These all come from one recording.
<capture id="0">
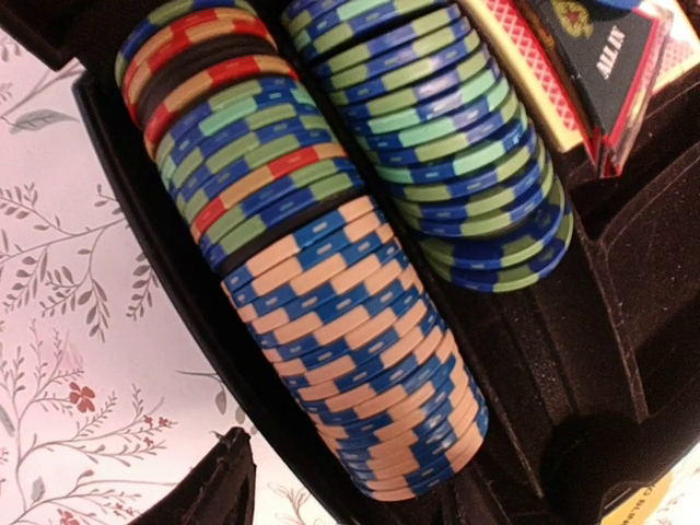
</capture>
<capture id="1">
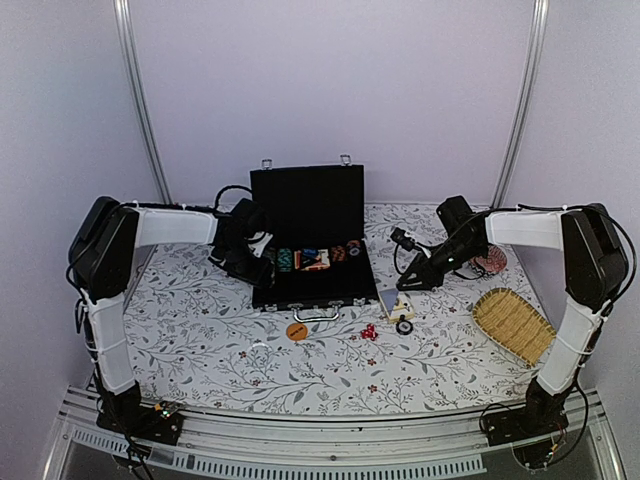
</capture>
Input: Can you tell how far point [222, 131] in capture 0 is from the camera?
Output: 6.4 centimeters
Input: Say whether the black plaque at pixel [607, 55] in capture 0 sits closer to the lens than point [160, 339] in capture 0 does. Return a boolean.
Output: true
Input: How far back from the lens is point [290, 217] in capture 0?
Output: 6.6 centimeters
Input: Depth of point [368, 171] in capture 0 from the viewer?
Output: 8.4 centimeters
